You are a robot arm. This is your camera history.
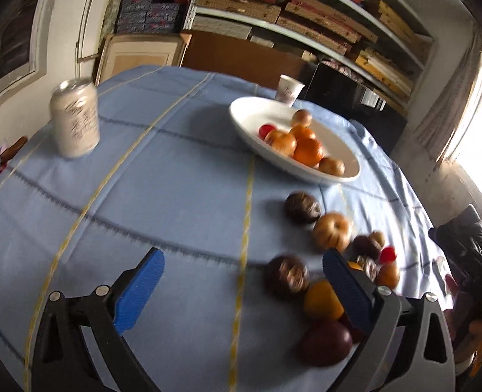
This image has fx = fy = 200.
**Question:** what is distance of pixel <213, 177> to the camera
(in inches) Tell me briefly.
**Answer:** Roughly 8.8 inches.

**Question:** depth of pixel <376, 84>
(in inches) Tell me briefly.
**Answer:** I'd say 42.7 inches.

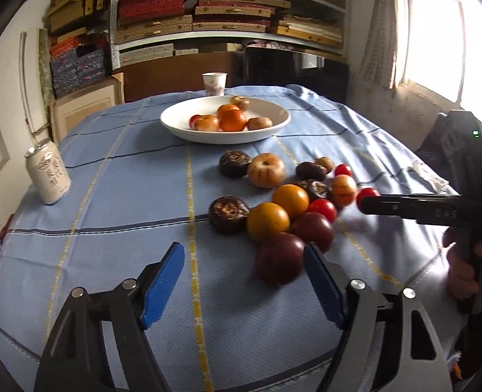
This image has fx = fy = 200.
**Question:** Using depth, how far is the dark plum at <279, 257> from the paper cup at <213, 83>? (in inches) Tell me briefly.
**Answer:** 21.5 inches or so.

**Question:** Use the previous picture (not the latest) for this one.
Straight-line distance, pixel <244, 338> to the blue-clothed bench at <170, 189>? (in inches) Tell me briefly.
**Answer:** About 6.1 inches.

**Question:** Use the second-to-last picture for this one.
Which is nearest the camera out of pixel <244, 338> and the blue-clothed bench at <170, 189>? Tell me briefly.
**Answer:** Pretty sure it's pixel <244, 338>.

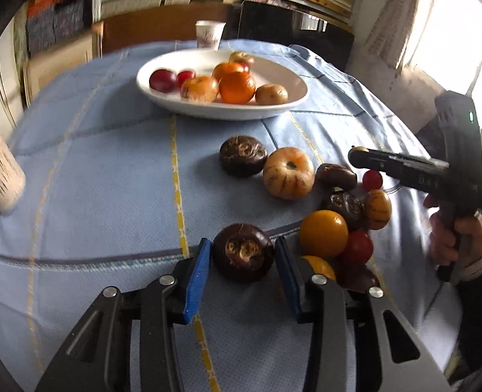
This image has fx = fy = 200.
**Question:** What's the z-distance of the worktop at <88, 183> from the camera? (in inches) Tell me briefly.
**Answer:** Its depth is about 5.7 inches.

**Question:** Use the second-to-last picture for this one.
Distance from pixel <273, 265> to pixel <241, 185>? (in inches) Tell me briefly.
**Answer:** Looks like 5.2 inches.

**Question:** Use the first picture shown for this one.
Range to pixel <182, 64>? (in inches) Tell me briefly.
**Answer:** Close to 41.6 inches.

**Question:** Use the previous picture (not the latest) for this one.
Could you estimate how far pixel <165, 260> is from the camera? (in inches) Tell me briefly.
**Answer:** 3.5 inches or so.

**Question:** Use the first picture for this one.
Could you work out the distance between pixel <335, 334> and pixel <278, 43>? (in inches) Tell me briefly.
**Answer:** My estimate is 60.6 inches.

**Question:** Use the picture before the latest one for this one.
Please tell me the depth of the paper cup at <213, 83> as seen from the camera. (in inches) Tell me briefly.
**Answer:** I'd say 20.0 inches.

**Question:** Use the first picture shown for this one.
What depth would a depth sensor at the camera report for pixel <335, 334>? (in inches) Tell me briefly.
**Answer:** Pixel <335, 334> sits about 3.9 inches away.

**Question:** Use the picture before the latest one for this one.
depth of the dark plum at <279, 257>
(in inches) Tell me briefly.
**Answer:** I'd estimate 5.1 inches.

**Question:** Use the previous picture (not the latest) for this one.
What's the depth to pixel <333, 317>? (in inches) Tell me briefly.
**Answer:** It's roughly 2.4 inches from the lens.

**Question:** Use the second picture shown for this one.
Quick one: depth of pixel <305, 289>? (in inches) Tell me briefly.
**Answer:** 5.4 inches or so.

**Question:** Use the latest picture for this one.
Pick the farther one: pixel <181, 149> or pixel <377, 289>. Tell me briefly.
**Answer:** Pixel <181, 149>, by depth.

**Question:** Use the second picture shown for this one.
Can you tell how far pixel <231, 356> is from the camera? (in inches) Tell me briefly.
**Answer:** About 3.7 inches.

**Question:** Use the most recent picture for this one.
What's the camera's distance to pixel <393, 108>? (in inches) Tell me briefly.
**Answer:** Close to 40.8 inches.

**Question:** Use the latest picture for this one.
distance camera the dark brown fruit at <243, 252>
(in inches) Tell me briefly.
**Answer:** That's 4.6 inches.

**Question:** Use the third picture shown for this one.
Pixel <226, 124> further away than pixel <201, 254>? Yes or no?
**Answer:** Yes.

